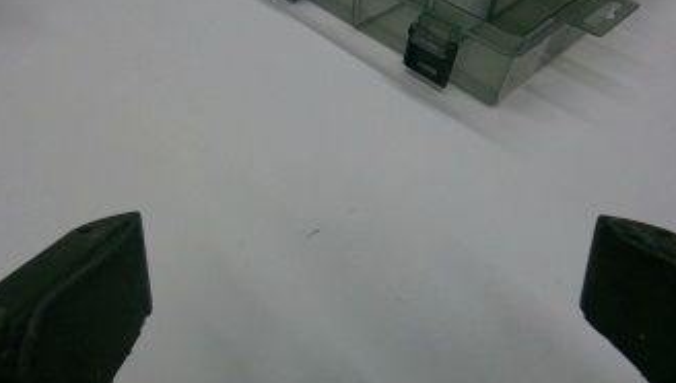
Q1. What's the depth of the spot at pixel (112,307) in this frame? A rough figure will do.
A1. 71 mm or so.

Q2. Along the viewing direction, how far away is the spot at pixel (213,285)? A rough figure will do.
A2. Around 163 mm.

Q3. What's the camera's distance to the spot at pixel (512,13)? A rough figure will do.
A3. 277 mm or so.

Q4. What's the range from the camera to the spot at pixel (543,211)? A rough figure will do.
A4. About 190 mm from the camera.

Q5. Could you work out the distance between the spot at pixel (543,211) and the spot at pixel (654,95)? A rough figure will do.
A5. Approximately 112 mm.

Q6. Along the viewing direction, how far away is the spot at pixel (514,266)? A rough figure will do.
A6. 173 mm.

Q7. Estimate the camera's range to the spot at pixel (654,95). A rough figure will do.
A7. About 240 mm from the camera.

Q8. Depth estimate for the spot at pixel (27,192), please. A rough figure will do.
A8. Depth: 185 mm.

